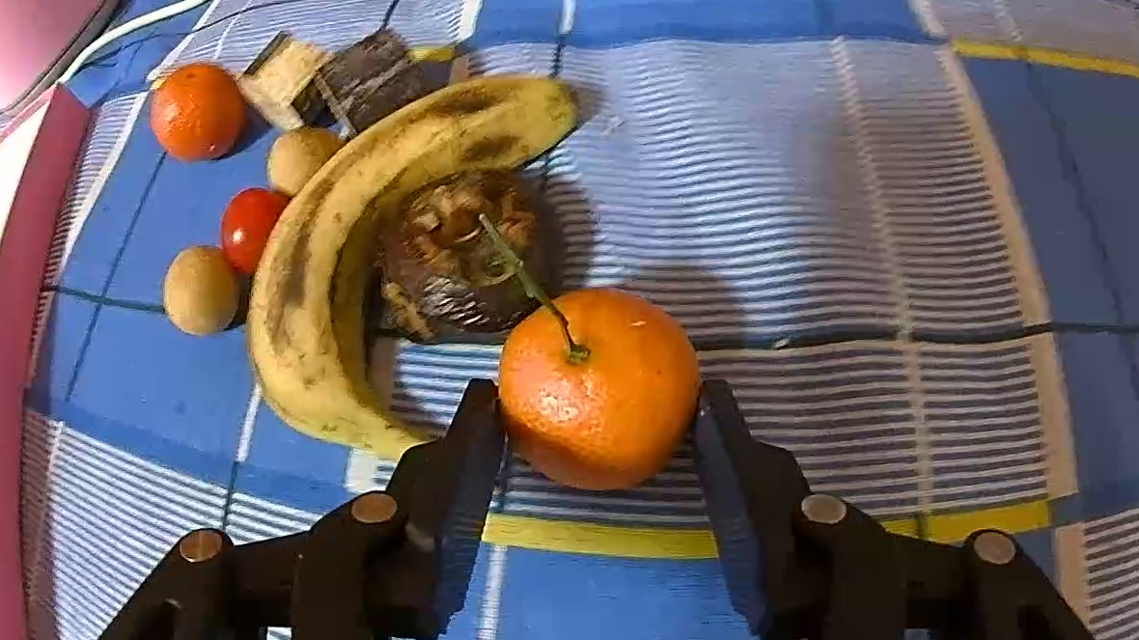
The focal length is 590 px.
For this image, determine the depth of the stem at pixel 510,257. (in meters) Looks like 0.130 meters.
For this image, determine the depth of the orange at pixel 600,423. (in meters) Looks like 0.104 meters.
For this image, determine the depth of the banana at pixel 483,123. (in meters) Looks like 0.157 meters.
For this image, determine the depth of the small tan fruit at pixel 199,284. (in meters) Looks like 0.144 meters.
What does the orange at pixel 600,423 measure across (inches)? That'd be about 1.5 inches.
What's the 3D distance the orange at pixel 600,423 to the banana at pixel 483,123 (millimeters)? Straight line: 89 millimeters.
